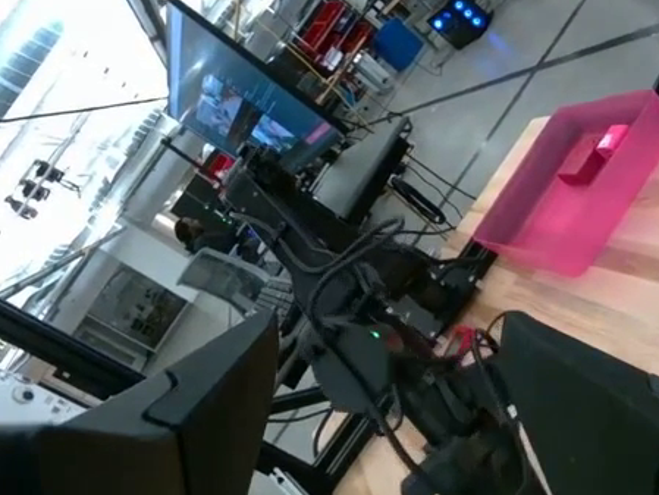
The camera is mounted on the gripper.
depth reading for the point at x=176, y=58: 1.10m
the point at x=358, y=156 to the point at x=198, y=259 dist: 1.96m
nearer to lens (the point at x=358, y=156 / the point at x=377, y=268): the point at x=377, y=268
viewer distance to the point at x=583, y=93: 2.48m
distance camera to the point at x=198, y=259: 3.10m
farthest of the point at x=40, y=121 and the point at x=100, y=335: the point at x=100, y=335
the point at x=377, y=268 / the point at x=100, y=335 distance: 4.42m
